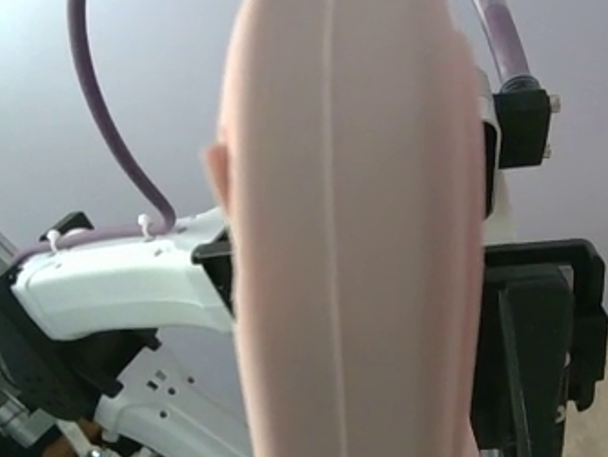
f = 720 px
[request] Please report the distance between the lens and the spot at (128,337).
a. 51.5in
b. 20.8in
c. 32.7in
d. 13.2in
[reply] b. 20.8in
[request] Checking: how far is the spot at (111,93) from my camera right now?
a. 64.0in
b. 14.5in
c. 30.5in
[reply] c. 30.5in
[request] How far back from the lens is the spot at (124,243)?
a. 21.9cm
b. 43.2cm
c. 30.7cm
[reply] b. 43.2cm
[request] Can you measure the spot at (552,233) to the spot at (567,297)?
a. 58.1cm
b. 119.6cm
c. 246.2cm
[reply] a. 58.1cm
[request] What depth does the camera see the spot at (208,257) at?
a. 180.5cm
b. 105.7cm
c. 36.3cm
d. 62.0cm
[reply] c. 36.3cm
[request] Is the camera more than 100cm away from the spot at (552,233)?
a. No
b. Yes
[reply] a. No
